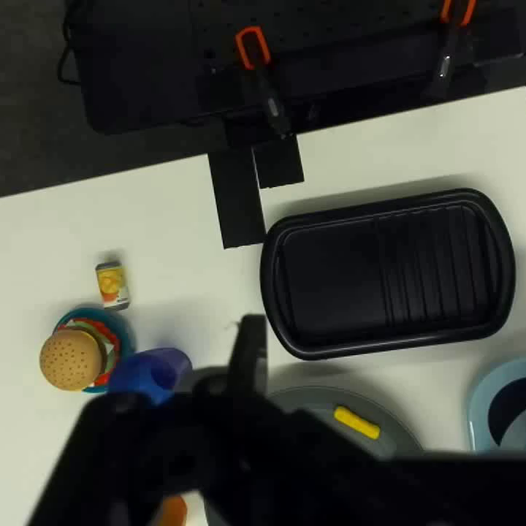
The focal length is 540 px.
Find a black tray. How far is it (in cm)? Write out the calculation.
Pixel: (389, 271)
Edge pixels: (262, 293), (512, 257)
Apparent size = sqrt((512 - 262)^2 + (293 - 257)^2) = 253 px
Physical size: about 26.1 cm
Depth = focal length * physical size / apparent size = 540 * 26.1 / 253 = 55.7 cm
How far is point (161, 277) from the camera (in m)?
0.613
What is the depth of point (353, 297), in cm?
58.0
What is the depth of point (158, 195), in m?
0.606
